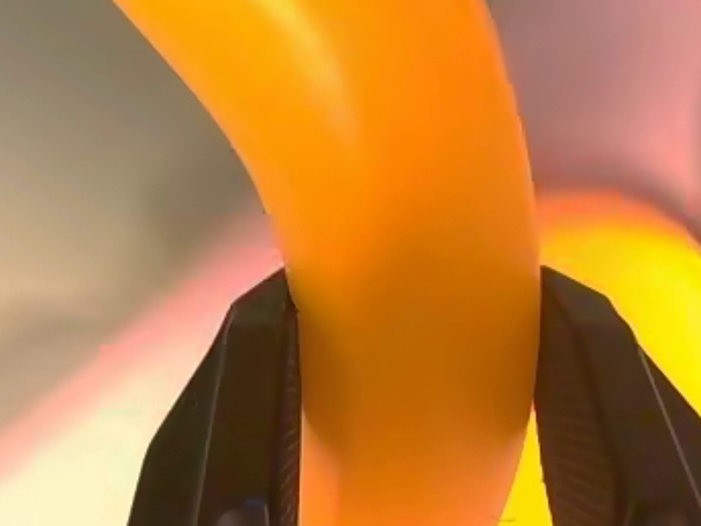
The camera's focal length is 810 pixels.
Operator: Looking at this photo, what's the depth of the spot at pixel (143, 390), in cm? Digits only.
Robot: 19.3
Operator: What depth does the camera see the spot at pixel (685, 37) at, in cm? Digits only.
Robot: 22.2
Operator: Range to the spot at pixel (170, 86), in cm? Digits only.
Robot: 16.9
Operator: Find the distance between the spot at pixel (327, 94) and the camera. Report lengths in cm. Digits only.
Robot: 9.6
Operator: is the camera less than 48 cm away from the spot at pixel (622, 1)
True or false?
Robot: true
